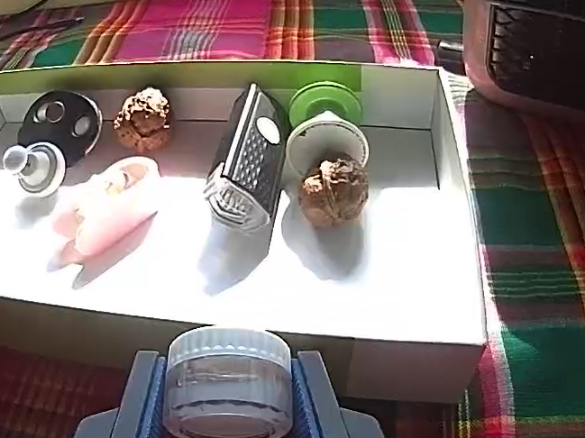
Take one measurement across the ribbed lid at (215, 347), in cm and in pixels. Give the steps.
Physical span: about 2.5 cm
Opposite edges: (170, 346), (289, 349)
Span in pixels = sqrt((289 - 170)^2 + (349 - 346)^2) = 119 px
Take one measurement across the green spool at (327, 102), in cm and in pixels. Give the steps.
Physical span: about 3.1 cm
Opposite edges: (289, 105), (359, 101)
Span in pixels = sqrt((359 - 289)^2 + (105 - 101)^2) = 70 px
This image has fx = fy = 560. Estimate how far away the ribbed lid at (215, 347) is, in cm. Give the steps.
Distance = focal length * physical span / span in pixels = 560 * 2.5 / 119 = 11.8 cm
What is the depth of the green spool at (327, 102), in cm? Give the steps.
Distance = focal length * physical span / span in pixels = 560 * 3.1 / 70 = 24.8 cm
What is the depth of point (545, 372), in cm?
16.1
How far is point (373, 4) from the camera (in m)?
0.374
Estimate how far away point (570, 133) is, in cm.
24.5
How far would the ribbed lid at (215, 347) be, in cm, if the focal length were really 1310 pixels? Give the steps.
Distance = focal length * physical span / span in pixels = 1310 * 2.5 / 119 = 27.5 cm
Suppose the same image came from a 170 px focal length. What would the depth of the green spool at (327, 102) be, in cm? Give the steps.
Distance = focal length * physical span / span in pixels = 170 * 3.1 / 70 = 7.5 cm
